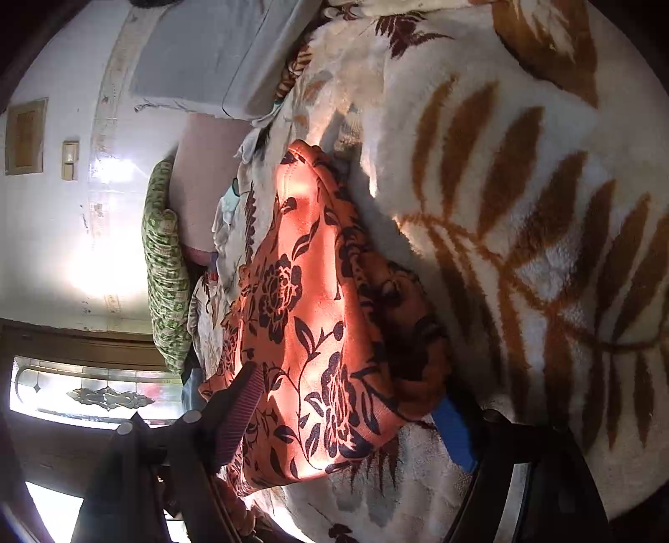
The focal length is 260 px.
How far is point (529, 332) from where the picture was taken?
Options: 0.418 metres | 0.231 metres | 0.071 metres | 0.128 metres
0.071 metres
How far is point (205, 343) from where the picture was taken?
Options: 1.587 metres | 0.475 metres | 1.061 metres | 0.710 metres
0.710 metres
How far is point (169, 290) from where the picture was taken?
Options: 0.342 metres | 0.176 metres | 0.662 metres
0.662 metres
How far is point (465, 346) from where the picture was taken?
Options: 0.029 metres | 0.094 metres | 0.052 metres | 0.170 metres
0.094 metres
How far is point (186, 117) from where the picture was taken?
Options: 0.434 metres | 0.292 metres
0.434 metres
